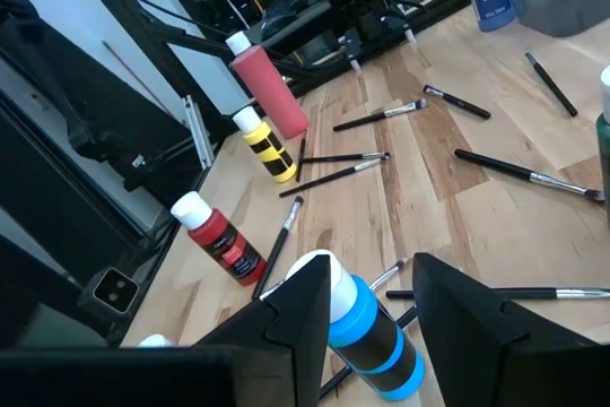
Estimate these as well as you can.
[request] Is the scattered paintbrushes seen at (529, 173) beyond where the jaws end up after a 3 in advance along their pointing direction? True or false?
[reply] True
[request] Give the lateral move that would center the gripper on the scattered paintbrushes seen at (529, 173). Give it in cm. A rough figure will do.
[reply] 13 cm to the right
